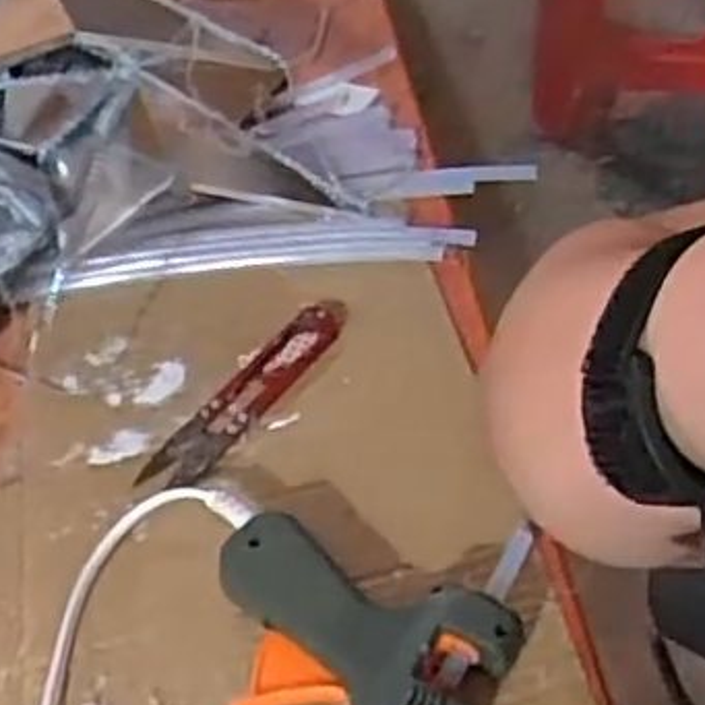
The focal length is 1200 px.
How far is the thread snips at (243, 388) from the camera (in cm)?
53.6
